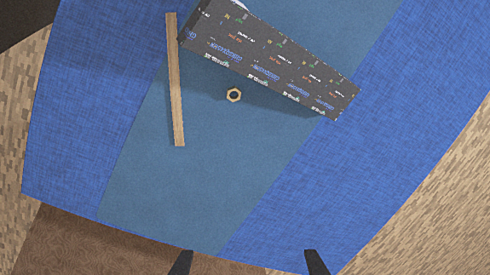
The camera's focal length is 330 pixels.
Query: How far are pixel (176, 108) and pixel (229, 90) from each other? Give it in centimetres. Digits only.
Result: 6.8
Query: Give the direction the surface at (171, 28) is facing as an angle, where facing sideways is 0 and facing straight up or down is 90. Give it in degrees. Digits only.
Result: 90
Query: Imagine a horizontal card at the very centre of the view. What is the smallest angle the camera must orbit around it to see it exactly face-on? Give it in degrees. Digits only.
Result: 32
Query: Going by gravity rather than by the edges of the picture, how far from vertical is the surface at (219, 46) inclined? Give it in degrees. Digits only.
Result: 70
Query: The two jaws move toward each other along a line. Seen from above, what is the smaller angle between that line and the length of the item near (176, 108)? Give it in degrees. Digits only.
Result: 88
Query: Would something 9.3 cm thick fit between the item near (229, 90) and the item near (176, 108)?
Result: No.
